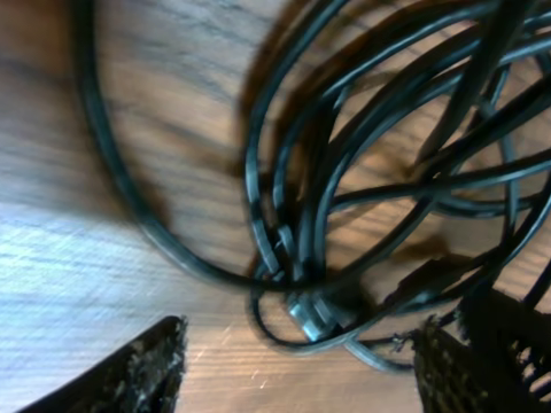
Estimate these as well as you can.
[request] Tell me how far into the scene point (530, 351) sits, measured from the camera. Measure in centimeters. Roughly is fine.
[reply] 13 centimeters
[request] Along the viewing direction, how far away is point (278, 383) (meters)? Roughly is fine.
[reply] 0.17 meters
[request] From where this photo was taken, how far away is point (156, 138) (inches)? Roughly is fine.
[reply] 4 inches
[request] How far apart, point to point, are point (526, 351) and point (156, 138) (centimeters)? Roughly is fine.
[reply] 14 centimeters
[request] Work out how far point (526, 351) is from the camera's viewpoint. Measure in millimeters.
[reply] 128 millimeters
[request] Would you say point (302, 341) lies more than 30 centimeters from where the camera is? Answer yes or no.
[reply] No
